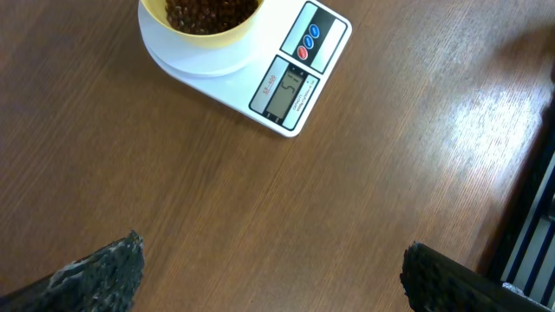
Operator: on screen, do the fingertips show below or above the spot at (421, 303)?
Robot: above
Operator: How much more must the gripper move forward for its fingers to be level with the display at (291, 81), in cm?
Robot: 24.2
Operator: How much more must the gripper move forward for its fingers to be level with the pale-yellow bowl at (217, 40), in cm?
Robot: 20.5
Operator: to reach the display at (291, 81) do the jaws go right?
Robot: yes
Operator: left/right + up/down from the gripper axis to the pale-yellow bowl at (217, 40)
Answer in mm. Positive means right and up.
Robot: (-55, 55)
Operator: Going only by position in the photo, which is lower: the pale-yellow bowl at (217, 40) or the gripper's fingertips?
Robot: the gripper's fingertips
